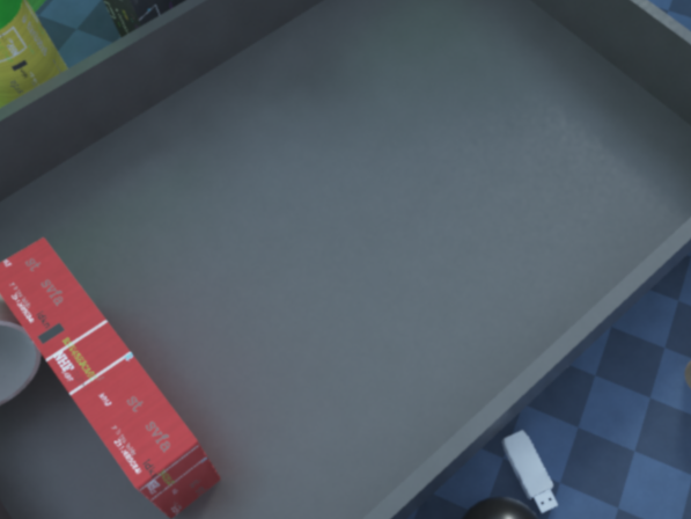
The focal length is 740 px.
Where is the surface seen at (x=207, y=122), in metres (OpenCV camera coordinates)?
(-0.115, -0.115, 0.631)

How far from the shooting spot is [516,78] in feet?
2.076

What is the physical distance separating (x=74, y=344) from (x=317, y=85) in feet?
1.010

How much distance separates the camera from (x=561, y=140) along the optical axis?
0.602 metres

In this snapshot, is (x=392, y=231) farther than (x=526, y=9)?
No

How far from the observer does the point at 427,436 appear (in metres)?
0.504

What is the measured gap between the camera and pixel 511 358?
0.524 meters

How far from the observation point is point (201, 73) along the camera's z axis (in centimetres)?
65.1

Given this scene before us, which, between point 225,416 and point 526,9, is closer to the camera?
point 225,416

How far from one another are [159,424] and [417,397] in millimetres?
178

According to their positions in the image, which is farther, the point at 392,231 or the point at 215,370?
the point at 392,231

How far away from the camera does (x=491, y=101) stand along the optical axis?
62.3 cm

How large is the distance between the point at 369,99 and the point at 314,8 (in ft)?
0.380

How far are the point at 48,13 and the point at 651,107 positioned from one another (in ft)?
1.797

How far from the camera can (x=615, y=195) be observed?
57.6 cm

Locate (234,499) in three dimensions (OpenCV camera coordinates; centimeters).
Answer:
(-7.2, 15.8, 49.6)

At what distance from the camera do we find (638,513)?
0.475 metres
